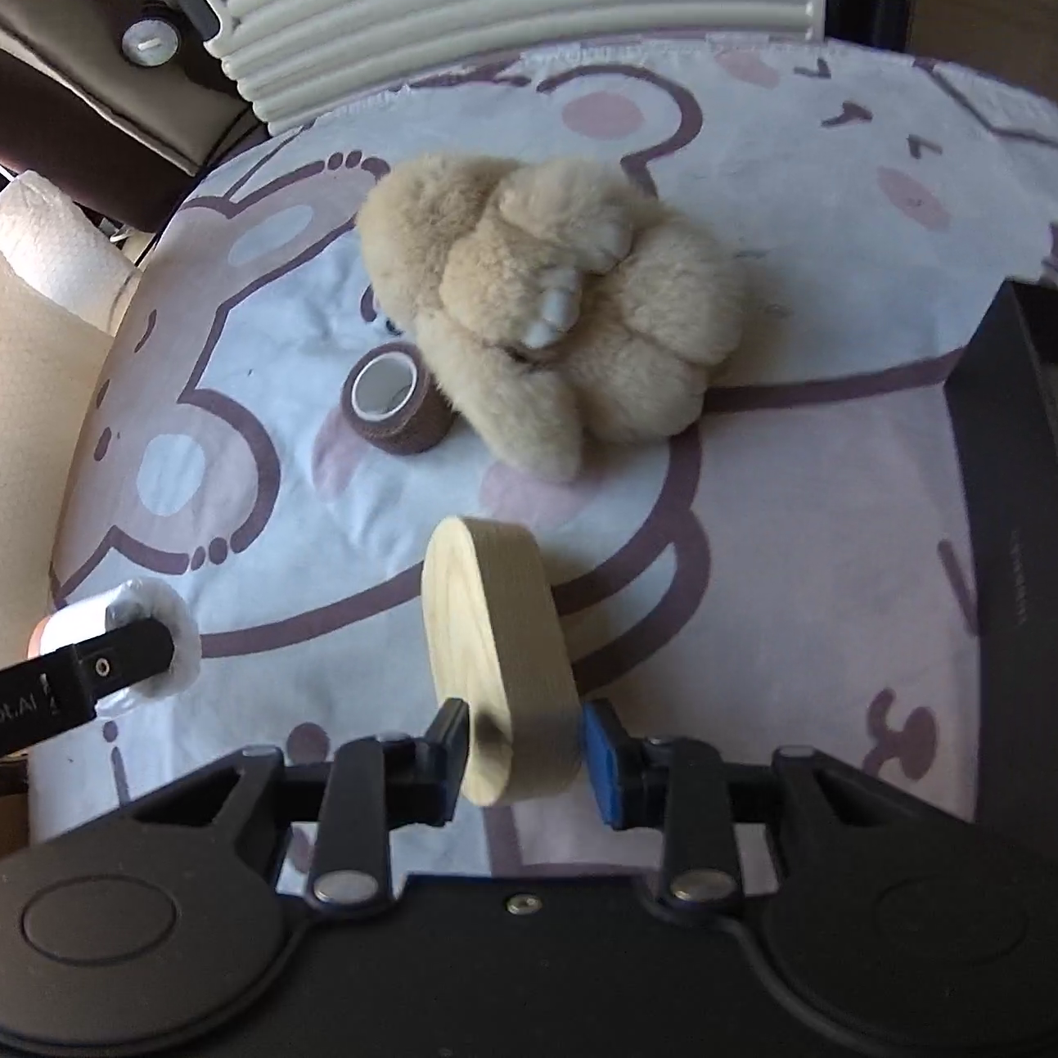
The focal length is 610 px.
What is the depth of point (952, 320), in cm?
19.7
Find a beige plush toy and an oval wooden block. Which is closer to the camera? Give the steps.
Beige plush toy: pixel (560, 302), depth: about 17.5 cm
Oval wooden block: pixel (497, 642), depth: about 12.8 cm
Compare the depths: 12.8 < 17.5
Answer: oval wooden block
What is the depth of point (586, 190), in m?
0.17
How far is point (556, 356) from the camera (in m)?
0.19
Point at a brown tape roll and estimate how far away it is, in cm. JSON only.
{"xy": [392, 402], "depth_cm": 22.2}
